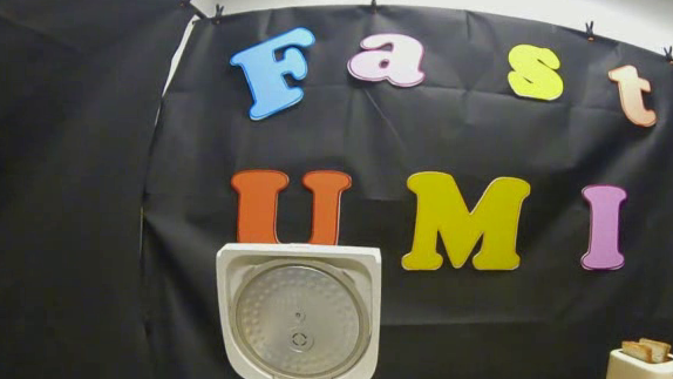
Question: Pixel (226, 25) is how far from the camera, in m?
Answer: 1.170 metres

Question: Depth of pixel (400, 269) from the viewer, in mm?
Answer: 933 millimetres

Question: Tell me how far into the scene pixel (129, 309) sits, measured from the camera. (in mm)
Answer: 869 millimetres

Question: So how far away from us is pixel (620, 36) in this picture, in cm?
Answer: 103.8 centimetres

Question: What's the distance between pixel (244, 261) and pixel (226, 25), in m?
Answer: 1.062 metres

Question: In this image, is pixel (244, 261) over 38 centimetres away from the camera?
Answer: Yes

